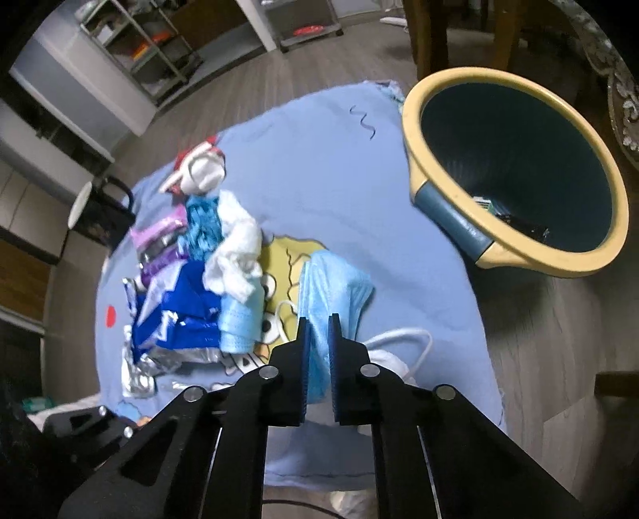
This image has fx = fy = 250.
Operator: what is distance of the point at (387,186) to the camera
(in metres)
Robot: 0.194 m
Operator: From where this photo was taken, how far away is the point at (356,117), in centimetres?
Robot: 22.8 cm
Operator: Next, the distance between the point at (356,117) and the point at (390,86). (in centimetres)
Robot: 16.9 cm
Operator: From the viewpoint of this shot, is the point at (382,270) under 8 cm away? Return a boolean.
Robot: false
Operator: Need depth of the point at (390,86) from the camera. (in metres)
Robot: 0.308 m
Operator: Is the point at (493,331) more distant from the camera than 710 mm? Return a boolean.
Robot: false
